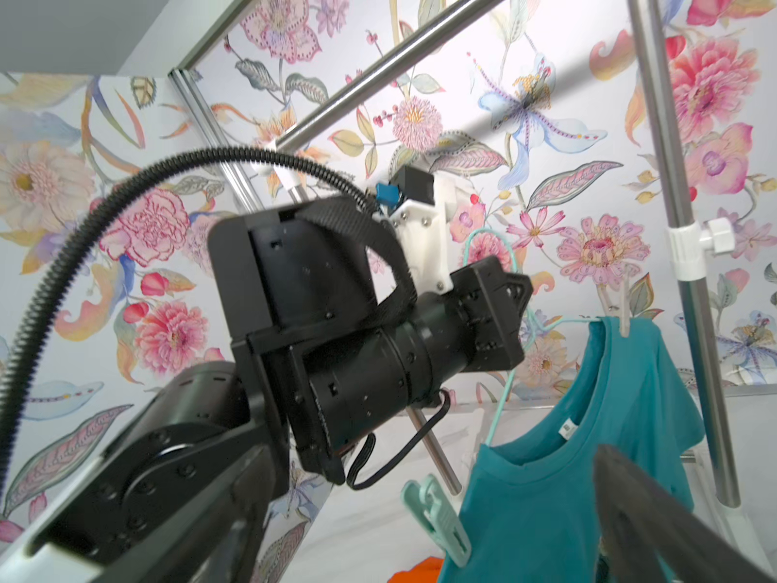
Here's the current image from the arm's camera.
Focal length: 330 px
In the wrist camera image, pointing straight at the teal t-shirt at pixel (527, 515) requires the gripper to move down.
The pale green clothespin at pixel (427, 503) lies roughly 107mm from the fingertips.
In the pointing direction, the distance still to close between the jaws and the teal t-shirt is 79mm.
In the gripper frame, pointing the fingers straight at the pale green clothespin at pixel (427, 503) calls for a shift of 3mm left and 96mm down.
